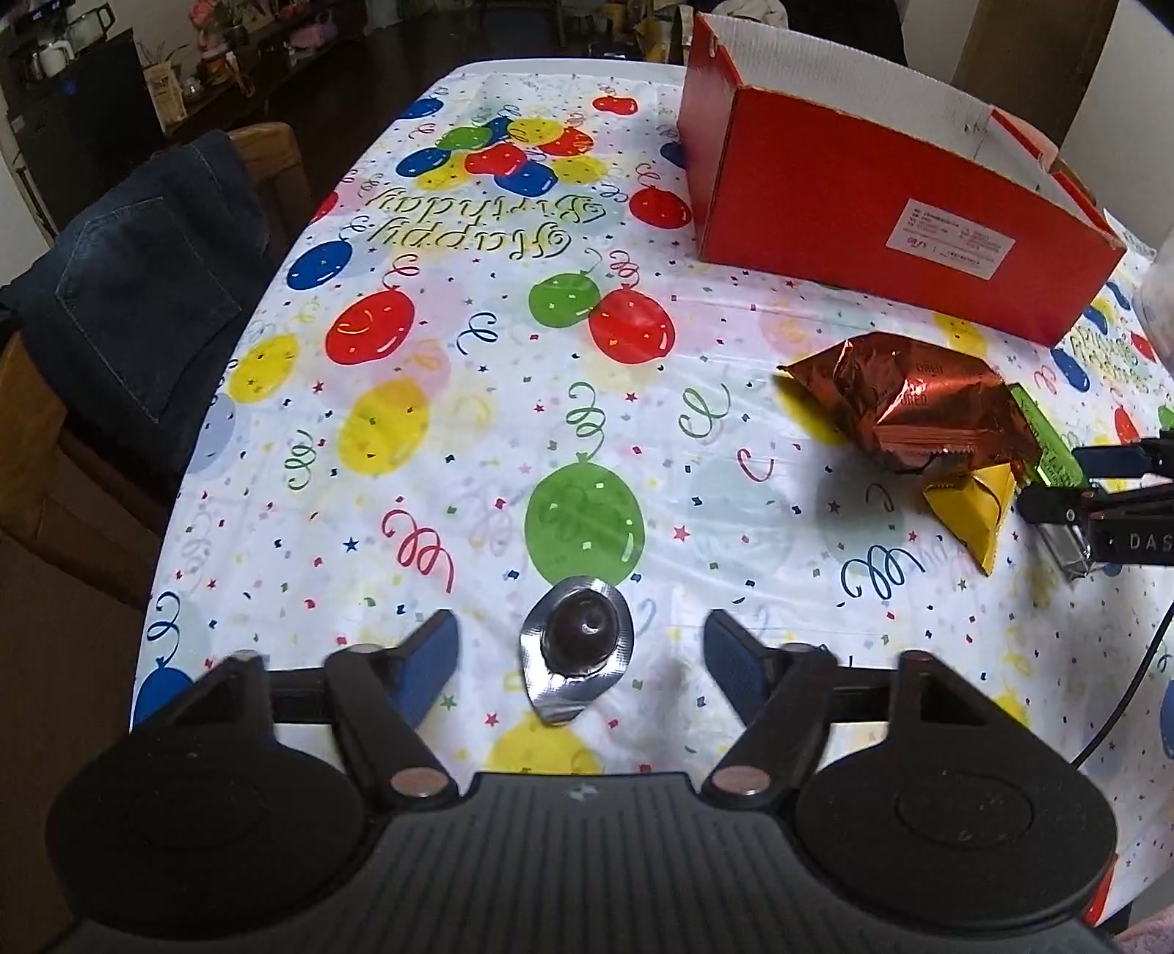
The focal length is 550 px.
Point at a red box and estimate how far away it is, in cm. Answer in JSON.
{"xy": [837, 166], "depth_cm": 21.3}
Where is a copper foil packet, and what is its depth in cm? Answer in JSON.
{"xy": [927, 409], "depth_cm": 16.5}
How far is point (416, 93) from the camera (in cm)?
207.2
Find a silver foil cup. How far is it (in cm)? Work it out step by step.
Pixel: (577, 634)
Edges: (525, 685), (625, 600)
Apparent span = sqrt((625 - 525)**2 + (685 - 600)**2) = 131 px
Physical span ~ 4.4 cm
Depth = focal length * physical span / apparent span = 550 * 4.4 / 131 = 18.5 cm
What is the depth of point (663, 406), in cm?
23.1
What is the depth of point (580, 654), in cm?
17.3
